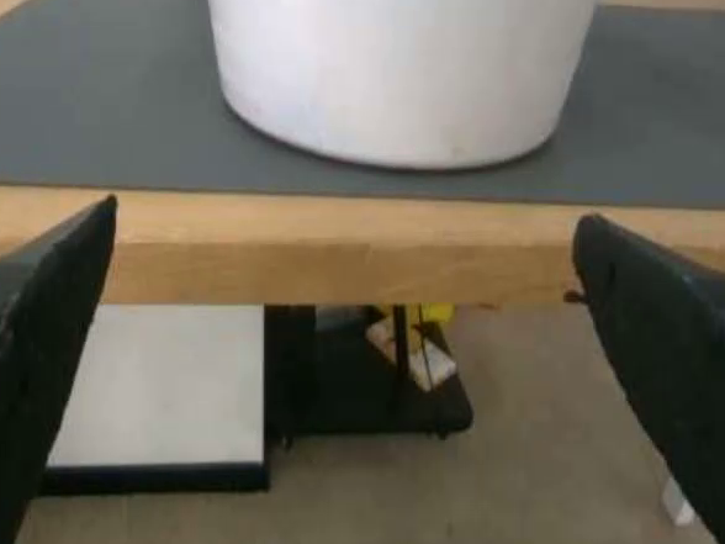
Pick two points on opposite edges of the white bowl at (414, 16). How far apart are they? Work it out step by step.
Physical size ≈ 17.9 cm
Edges: (210, 6), (588, 26)
Size in the image = √((588 - 210)² + (26 - 6)²) = 379 px
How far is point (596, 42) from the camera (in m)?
0.491
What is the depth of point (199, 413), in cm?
112.2
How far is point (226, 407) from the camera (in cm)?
111.8
